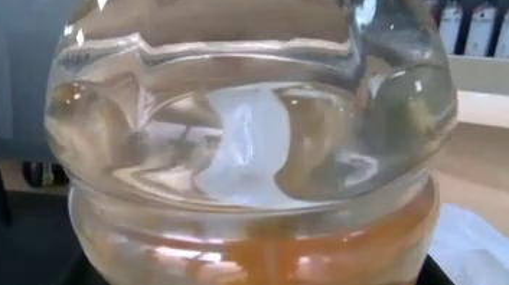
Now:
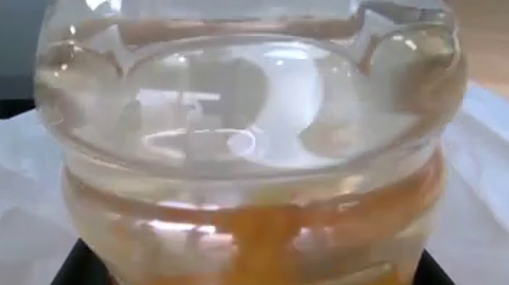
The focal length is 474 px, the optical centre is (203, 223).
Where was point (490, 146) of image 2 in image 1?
[502, 278]
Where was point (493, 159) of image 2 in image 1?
out of view
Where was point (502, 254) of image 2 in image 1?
out of view
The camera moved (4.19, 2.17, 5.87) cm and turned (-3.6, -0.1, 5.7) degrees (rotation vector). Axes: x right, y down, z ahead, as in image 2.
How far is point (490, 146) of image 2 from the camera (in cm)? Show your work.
Match in image 1: (502, 278)
Lens distortion: small
With the camera's turn undone = (502, 278) rotated by (3.6, 0.1, -5.7) degrees = (505, 218)
Shift in y = 218 - 146 = 72 px
Pixels from centre = 218 - 223 = -5 px
Depth = (focal length * move down - pixels from centre * move ahead) / shift = (474 * 2.17 - (-5) * 5.87) / 72 = (1028.58 - (-29.35)) / 72 = 1057.93 / 72 = 14.7 cm
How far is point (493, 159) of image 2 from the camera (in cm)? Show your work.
Match in image 1: out of view, so can't triangulate
Depth by eye ~ 14.2 cm
